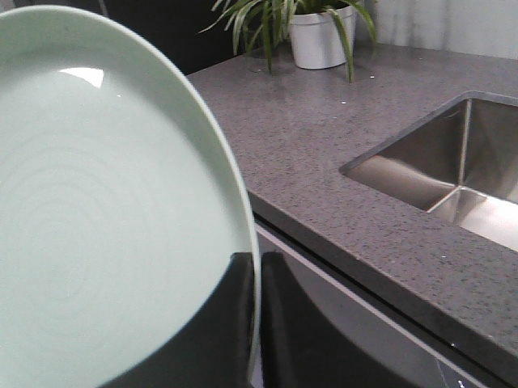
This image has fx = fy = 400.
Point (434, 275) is 0 mm above the work surface.
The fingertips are 230 mm off the work surface.
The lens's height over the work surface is 319 mm.
